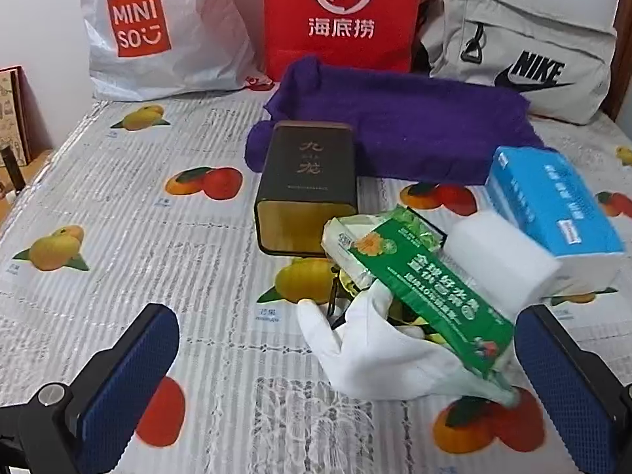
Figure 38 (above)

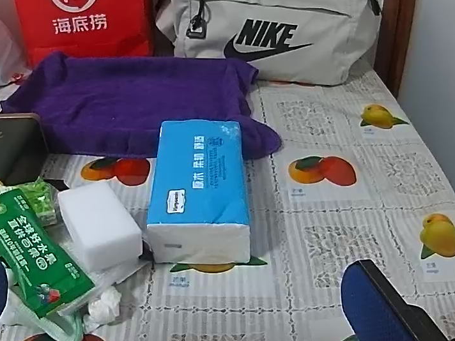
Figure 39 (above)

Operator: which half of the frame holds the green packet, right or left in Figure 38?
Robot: right
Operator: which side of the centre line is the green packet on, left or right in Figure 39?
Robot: left
